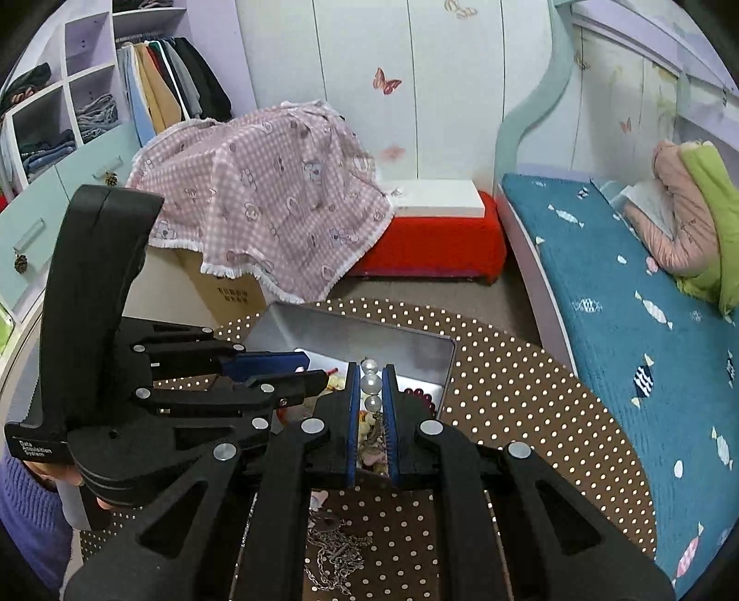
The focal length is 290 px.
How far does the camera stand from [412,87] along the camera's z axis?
3.188 feet

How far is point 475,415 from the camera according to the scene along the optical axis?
0.646 feet

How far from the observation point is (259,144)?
26.02 inches

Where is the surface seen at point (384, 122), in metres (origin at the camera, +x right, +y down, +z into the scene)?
(0.069, -0.807, 1.112)

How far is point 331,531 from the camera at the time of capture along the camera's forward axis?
0.145 metres

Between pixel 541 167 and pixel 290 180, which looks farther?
pixel 541 167

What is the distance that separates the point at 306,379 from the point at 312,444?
3.57 inches

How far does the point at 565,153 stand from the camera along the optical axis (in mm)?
999

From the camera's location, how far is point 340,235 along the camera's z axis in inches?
43.12

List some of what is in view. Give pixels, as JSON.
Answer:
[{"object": "white pearl strand", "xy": [371, 384]}]

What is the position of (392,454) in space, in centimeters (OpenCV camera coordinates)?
(0.7, 4.4, 7.3)

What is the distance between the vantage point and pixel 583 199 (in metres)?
0.952

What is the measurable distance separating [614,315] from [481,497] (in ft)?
2.591

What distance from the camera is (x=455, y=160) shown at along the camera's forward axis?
119.1cm

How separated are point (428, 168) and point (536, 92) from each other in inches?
26.10

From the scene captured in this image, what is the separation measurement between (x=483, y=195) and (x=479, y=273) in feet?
1.254

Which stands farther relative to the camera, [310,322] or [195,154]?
[195,154]

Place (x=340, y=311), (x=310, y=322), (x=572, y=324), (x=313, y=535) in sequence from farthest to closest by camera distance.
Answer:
(x=572, y=324)
(x=340, y=311)
(x=310, y=322)
(x=313, y=535)
